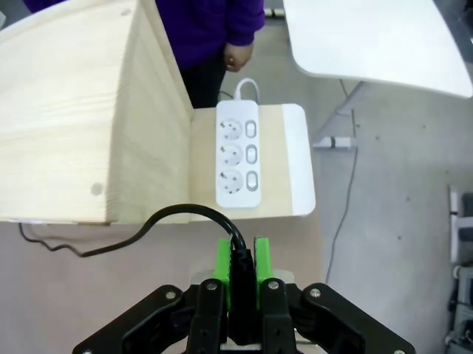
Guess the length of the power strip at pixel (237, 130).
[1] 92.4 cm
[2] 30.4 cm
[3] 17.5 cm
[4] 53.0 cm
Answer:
[3]
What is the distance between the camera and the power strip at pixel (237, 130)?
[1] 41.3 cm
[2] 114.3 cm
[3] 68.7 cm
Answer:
[1]
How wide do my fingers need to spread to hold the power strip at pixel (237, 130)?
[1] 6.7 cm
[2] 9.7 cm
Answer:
[1]
